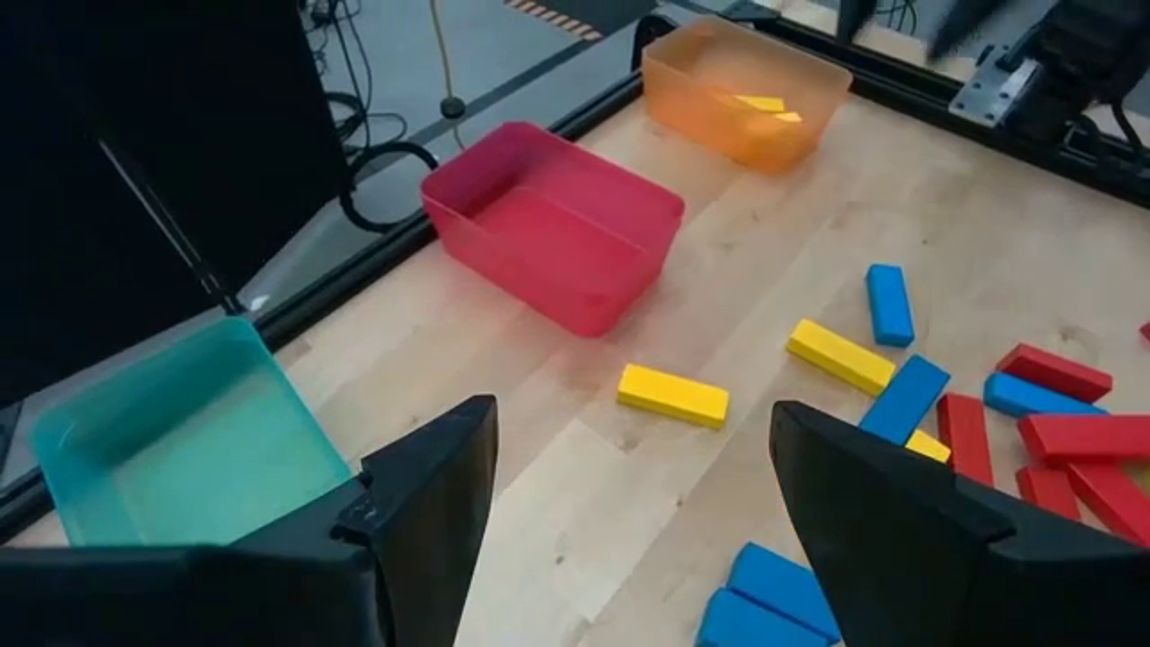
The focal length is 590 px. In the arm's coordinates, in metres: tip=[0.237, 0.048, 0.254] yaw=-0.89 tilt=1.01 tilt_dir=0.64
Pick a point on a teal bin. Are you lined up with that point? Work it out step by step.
Teal bin: pixel (171, 432)
Where the gripper would land if it went straight down: below the image
Offset right in the image ≈ -0.270 m
Offset up in the image ≈ 0.132 m
Image right, in the arm's axes = (cos(yaw), sin(yaw)) = (cos(-0.89), sin(-0.89)) = (0.629, -0.777)
Image up, in the arm's axes = (-sin(yaw), cos(yaw)) = (0.777, 0.629)
Move = offset right × image right + offset up × image up = -0.270 × (0.629, -0.777) + 0.132 × (0.777, 0.629) = (-0.067, 0.293) m
Goal = tip + move = (0.237, 0.048) + (-0.067, 0.293) = (0.170, 0.341) m
Distance to move = √((-0.067)² + 0.293²) = 0.301 m
Lined up (within 0.02 m)? 0.301 ≥ 0.02, so no
